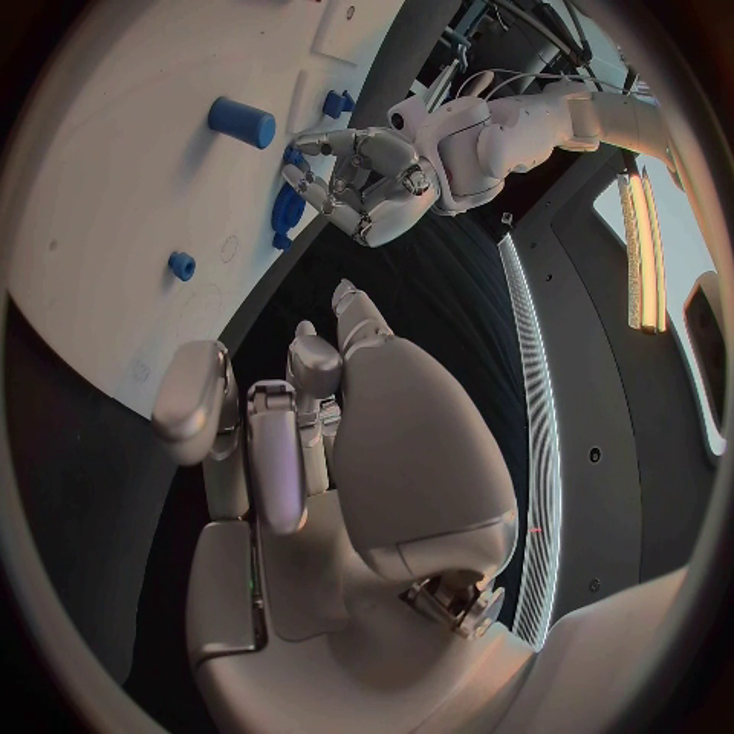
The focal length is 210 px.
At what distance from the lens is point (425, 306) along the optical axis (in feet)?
3.065

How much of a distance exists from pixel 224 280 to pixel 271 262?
11.3cm

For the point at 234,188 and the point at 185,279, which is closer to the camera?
the point at 185,279

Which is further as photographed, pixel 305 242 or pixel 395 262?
pixel 395 262

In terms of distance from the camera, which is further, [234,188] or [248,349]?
[248,349]

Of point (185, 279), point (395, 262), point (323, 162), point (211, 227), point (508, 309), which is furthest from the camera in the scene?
point (508, 309)

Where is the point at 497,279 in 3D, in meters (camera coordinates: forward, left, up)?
(1.903, -1.501, 0.769)

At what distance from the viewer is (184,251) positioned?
0.342ft

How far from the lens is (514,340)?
1.672 metres

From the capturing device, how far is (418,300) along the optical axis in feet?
3.001

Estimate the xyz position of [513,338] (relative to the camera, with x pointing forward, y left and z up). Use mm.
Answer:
(1646, -1445, 209)

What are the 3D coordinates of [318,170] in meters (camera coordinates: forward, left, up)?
(0.251, 0.063, 0.233)

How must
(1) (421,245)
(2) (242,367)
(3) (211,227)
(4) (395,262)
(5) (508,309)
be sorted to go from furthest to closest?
(5) (508,309), (1) (421,245), (4) (395,262), (2) (242,367), (3) (211,227)

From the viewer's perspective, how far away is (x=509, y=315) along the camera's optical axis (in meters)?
1.797

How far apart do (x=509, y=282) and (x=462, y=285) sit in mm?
1367

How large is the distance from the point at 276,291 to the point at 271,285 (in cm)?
2.9

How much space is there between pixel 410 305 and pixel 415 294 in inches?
3.08

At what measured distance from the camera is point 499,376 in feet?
4.030

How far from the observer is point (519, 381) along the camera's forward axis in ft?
4.777

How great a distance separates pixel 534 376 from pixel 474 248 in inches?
44.85

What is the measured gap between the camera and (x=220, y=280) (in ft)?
0.561

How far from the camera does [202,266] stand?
5.23 inches

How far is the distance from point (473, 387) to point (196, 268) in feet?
3.747
